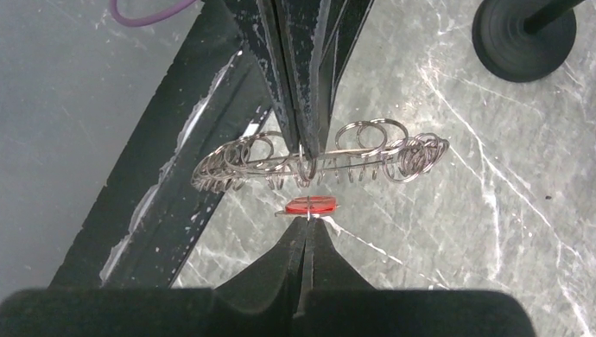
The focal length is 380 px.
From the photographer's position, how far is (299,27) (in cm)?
10.7

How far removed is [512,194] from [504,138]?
0.064 meters

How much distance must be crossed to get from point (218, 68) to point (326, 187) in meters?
0.177

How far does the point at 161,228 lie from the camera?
0.427 m

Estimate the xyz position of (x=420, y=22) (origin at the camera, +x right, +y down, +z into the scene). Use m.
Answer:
(0.136, -0.162, 0.413)

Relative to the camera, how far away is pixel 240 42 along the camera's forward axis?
0.421 meters

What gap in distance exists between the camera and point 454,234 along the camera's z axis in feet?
1.344

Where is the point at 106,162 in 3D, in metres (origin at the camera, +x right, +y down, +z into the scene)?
(-0.212, -0.006, 0.429)

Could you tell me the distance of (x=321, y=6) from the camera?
3.97 inches

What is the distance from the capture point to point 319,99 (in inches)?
4.98

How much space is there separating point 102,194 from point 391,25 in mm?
373

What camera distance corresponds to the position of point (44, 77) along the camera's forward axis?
43.5cm

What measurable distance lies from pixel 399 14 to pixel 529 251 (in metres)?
0.305

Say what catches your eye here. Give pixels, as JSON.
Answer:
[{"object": "keyring", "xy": [239, 166]}]

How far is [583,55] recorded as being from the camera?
40.1 centimetres

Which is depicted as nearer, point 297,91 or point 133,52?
point 297,91

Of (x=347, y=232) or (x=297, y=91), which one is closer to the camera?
(x=297, y=91)

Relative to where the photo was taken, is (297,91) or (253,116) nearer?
(297,91)
